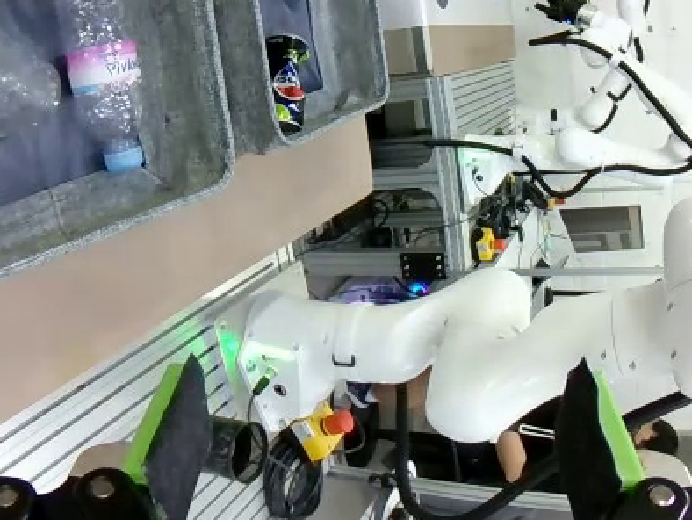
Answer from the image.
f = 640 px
Input: Pixel (455, 422) closer than 50 cm to the lens?
Output: no
Input: Pixel (120, 197) closer than 22 cm to the lens?
Output: no
Input: Pixel (48, 44) closer than 61 cm to the lens?
Output: yes
Input: Pixel (657, 60) closer than 590 cm to the lens?
Output: yes
Input: Pixel (288, 185) closer than 30 cm to the lens?
Output: no
Input: Pixel (79, 283) closer than 30 cm to the lens?
Output: no
Input: Range to pixel (627, 267)? (in centimetres) Just the number.
Output: 293.4
Input: Tell me how far it is between pixel (627, 267) and pixel (120, 197). (in centimetres) Just the number.
Output: 288.4
